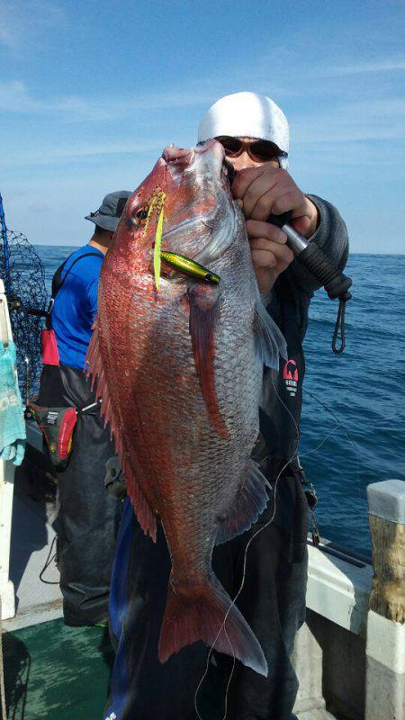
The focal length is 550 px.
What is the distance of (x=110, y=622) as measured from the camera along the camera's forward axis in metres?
2.22

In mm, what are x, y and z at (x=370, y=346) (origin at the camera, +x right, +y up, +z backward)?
(5159, 429, -17000)

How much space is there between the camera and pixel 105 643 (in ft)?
11.5

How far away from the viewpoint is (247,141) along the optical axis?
7.03 ft

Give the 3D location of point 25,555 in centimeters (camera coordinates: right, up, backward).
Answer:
(-145, -160, -452)

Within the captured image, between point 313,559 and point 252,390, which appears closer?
point 252,390

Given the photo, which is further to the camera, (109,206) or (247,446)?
(109,206)

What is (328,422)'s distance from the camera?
415 inches

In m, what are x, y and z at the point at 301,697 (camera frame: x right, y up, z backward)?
(0.54, -1.84, -3.01)

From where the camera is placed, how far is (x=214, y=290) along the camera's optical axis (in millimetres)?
1483

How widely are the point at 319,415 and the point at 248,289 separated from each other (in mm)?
9746

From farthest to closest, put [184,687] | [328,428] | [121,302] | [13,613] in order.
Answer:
[328,428], [13,613], [184,687], [121,302]

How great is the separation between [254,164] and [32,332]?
3.48 m

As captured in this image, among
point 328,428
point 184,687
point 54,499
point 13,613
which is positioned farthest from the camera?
point 328,428

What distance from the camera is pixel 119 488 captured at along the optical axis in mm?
2012

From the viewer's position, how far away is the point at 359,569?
2.87 m

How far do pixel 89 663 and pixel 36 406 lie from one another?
162cm

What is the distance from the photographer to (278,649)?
6.87ft

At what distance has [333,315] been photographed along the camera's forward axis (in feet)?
72.7

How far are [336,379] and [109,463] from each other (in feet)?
38.1

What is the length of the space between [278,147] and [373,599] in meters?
2.07

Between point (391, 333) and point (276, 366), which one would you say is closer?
point (276, 366)

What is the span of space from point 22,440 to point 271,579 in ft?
6.41
